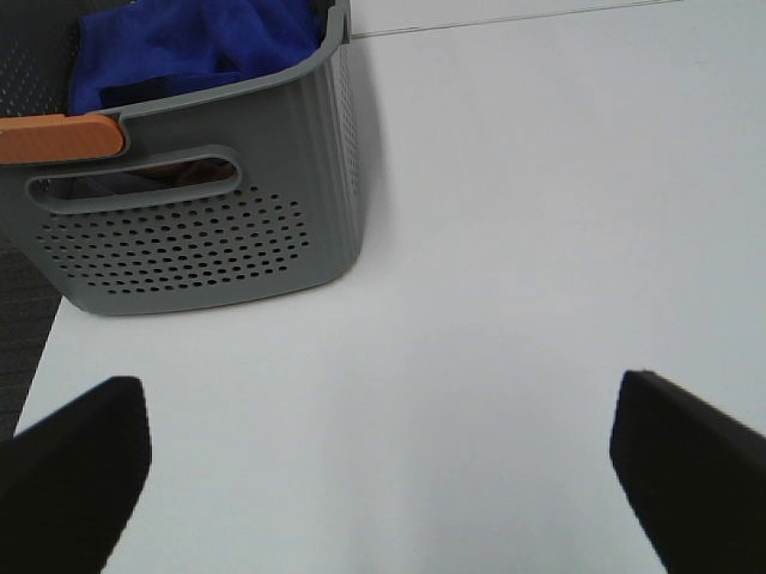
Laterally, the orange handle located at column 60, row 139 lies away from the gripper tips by sixteen centimetres left.
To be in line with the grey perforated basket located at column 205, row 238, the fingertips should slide eleven centimetres left.
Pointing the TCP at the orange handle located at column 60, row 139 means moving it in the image up.
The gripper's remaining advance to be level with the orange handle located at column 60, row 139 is twenty centimetres.
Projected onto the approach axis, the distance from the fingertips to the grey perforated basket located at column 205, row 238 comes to twenty-six centimetres.
